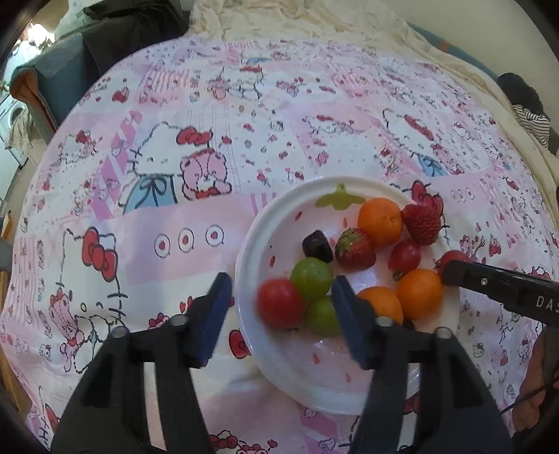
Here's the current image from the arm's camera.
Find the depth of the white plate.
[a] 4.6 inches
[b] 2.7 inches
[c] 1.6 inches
[a] 4.6 inches

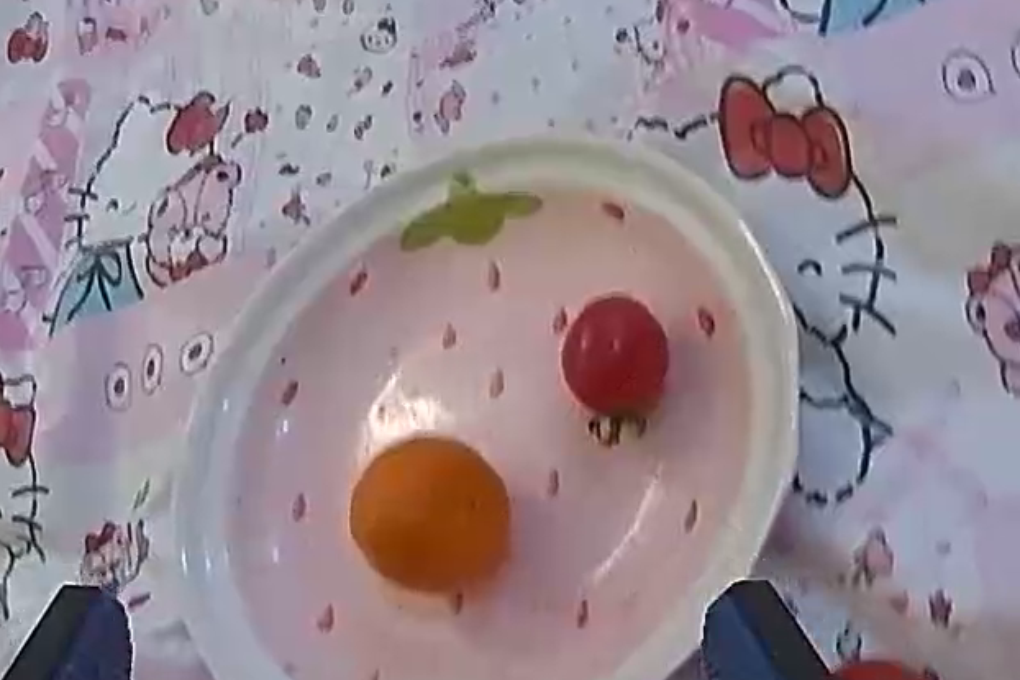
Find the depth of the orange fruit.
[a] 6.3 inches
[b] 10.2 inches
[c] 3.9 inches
[b] 10.2 inches

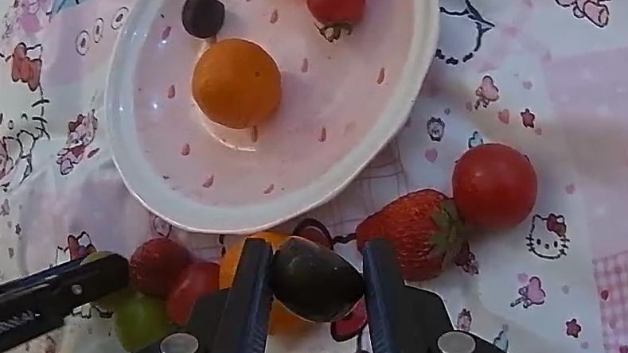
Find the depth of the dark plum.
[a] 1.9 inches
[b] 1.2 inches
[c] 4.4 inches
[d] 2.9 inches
[c] 4.4 inches

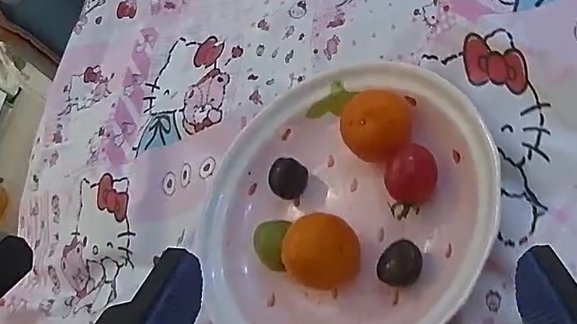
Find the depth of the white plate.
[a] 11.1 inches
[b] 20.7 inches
[a] 11.1 inches

